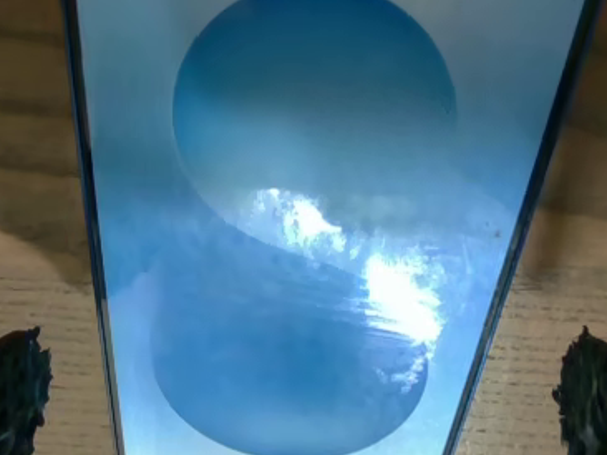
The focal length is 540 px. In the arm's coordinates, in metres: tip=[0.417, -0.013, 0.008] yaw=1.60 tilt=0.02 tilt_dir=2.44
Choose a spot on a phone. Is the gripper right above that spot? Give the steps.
Phone: at (330, 22)
Going straight down, the gripper lands at: (302, 330)
Offset right in the picture ≈ 0.004 m
Offset up in the picture ≈ 0.057 m
Picture right, in the arm's axes = (cos(yaw), sin(yaw)) = (cos(1.60), sin(1.60)) = (-0.029, 1.000)
Picture up, in the arm's axes = (-sin(yaw), cos(yaw)) = (-1.000, -0.029)
Move = offset right × picture right + offset up × picture up = 0.004 × (-0.029, 1.000) + 0.057 × (-1.000, -0.029) = (-0.057, 0.002) m
New position = tip + move = (0.417, -0.013) + (-0.057, 0.002) = (0.360, -0.011) m
Length of the move = √((-0.057)² + 0.002²) = 0.057 m
Lined up (within 0.02 m)? 0.057 ≥ 0.02, so no
